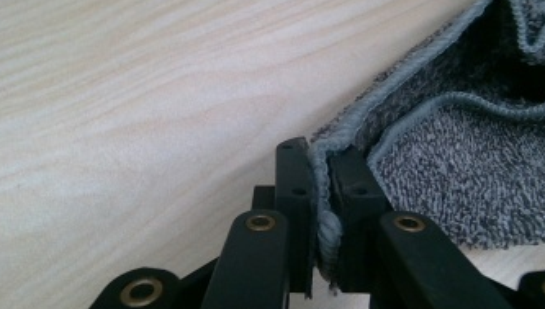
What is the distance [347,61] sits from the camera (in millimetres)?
152

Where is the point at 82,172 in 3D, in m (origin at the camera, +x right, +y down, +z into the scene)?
(-0.066, 0.006, 0.125)

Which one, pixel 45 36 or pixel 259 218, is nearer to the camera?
pixel 259 218

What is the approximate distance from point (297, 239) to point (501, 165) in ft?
0.303

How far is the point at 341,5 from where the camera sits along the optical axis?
6.43 inches

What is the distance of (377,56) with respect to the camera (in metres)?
0.154

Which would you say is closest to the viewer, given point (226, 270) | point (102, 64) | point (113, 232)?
point (226, 270)

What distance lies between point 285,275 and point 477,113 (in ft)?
0.391

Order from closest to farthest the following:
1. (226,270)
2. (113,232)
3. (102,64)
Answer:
(226,270)
(113,232)
(102,64)

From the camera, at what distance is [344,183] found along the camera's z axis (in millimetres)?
84

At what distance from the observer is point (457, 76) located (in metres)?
0.148

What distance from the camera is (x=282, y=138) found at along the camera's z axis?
5.36 inches

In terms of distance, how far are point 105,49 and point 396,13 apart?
0.428ft

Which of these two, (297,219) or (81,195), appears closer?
(297,219)

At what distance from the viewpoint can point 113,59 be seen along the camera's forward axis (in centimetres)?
14.2

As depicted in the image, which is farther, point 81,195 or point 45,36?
point 45,36

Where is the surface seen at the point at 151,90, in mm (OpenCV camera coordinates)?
(-47, -25, 138)

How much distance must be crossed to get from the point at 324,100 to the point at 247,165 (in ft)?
0.138

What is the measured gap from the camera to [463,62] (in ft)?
0.489

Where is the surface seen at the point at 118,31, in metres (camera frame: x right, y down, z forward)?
(-0.063, -0.051, 0.147)

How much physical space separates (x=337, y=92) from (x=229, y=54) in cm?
4.8

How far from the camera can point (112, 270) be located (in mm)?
114
